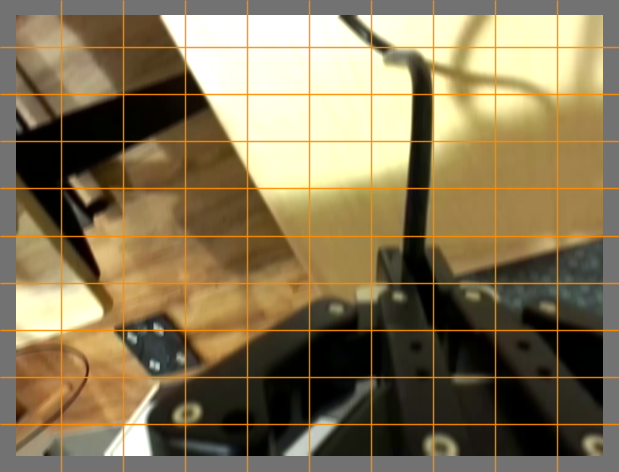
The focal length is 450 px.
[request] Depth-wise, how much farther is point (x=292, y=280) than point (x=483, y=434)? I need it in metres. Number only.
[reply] 1.461
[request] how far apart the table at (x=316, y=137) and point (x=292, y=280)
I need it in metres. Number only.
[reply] 1.148
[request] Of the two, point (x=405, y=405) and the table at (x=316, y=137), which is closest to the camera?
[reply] point (x=405, y=405)
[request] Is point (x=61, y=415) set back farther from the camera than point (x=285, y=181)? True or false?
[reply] true
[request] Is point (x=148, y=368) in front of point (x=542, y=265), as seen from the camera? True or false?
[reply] false
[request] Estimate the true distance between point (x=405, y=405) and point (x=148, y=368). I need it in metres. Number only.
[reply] 2.095
